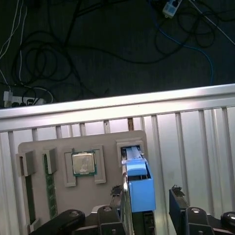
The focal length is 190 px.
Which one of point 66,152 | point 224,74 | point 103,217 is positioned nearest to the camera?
point 103,217

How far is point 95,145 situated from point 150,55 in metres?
0.94

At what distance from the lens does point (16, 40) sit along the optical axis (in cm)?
117.0

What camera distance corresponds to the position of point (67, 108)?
32.2 cm

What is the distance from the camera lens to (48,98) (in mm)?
1150

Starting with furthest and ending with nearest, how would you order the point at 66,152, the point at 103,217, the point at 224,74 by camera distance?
the point at 224,74 > the point at 66,152 > the point at 103,217

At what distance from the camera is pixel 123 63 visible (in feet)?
3.71

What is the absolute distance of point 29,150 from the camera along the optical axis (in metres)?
0.31

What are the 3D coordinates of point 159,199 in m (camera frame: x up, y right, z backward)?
(-0.137, 0.070, -0.315)

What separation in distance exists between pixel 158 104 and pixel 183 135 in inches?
2.62

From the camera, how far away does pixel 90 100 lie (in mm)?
321

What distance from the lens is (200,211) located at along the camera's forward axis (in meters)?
0.10

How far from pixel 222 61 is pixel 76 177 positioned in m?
1.14

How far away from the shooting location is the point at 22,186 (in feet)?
1.03

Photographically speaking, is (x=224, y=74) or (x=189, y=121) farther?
(x=224, y=74)

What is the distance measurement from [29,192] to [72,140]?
0.11 m

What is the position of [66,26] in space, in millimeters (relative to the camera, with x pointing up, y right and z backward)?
(532, -299, -1150)

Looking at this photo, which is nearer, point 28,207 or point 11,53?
point 28,207

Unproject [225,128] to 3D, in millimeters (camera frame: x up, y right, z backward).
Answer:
(-19, 181, -313)

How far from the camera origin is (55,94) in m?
1.15

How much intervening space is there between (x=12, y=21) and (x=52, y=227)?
1.38 metres

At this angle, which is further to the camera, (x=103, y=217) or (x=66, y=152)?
(x=66, y=152)

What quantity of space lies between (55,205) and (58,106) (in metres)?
0.16
